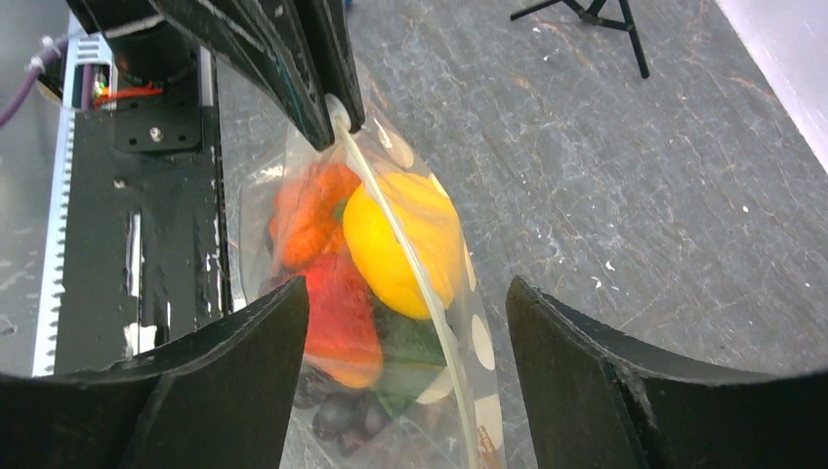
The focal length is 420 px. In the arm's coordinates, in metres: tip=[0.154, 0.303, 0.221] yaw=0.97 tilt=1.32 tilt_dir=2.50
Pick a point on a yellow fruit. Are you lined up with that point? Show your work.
Yellow fruit: pixel (421, 204)
Going straight down, the gripper lands at: (381, 331)
Error right in the picture: about 0.013 m
Error up in the picture: about 0.052 m
Picture right, in the arm's axes = (cos(yaw), sin(yaw)) = (cos(0.97), sin(0.97)) = (0.565, 0.825)
Picture up, in the arm's axes = (-sin(yaw), cos(yaw)) = (-0.825, 0.565)
Move = error right * picture right + error up * picture up = 0.013 * (0.565, 0.825) + 0.052 * (-0.825, 0.565) = (-0.036, 0.040) m
Target = tip + move = (0.154, 0.303) + (-0.036, 0.040) = (0.118, 0.343) m
Length of the move = sqrt((-0.036)^2 + 0.040^2) = 0.054 m
Lined up (within 0.02 m)? 0.054 >= 0.02, so no
